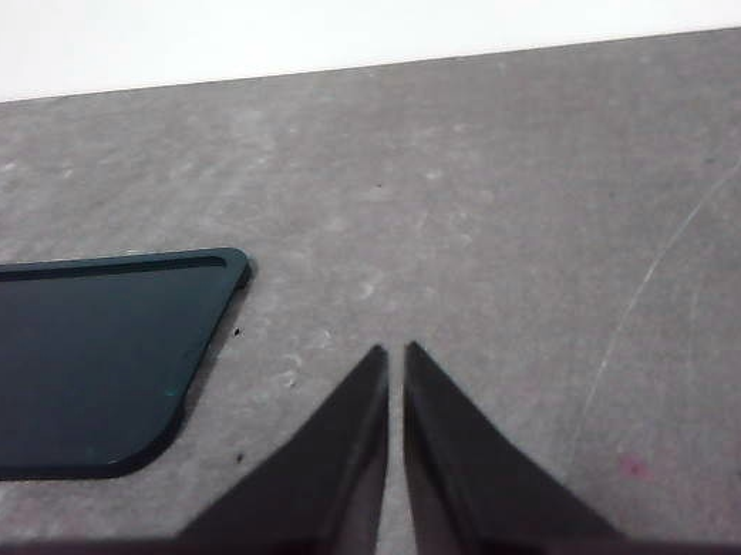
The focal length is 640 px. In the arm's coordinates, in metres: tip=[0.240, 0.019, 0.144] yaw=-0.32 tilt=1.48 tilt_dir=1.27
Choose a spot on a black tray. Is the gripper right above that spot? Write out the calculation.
Black tray: at (67, 363)
Spot straight below the gripper: below the picture
Error right in the picture ≈ -0.194 m
Error up in the picture ≈ 0.166 m
Picture right, in the arm's axes = (cos(yaw), sin(yaw)) = (cos(-0.32), sin(-0.32)) = (0.949, -0.315)
Picture up, in the arm's axes = (-sin(yaw), cos(yaw)) = (0.315, 0.949)
Move = error right × picture right + error up × picture up = -0.194 × (0.949, -0.315) + 0.166 × (0.315, 0.949) = (-0.132, 0.219) m
Target = tip + move = (0.240, 0.019) + (-0.132, 0.219) = (0.108, 0.238) m
Distance to move = √((-0.132)² + 0.219²) = 0.256 m
Lined up (within 0.02 m)? 0.256 ≥ 0.02, so no
